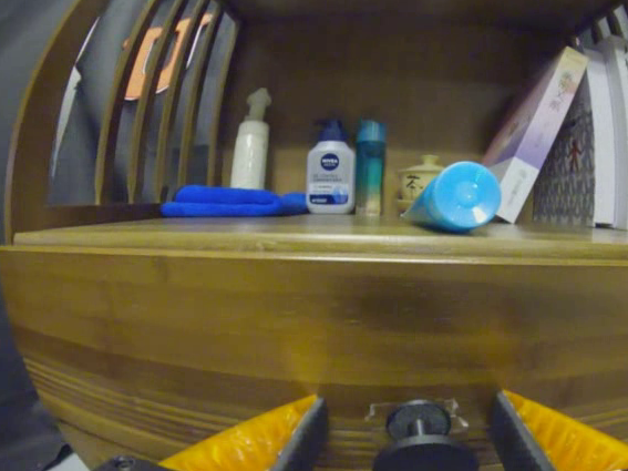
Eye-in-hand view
Prompt: Which is the far one, point (438,293) or point (151,292)?
Response: Measured from the camera, the farther of point (438,293) and point (151,292) is point (151,292).

Prompt: Which is the far one, the round black drawer knob at (424,457) or point (390,103)?
Response: Measured from the camera, the farther of the round black drawer knob at (424,457) and point (390,103) is point (390,103).

Prompt: Which is the far one, point (222,59) or point (569,292)?
Response: Measured from the camera, the farther of point (222,59) and point (569,292) is point (222,59).

Prompt: Which is the far one, point (216,51) or point (155,298)?
Response: Measured from the camera, the farther of point (216,51) and point (155,298) is point (216,51).

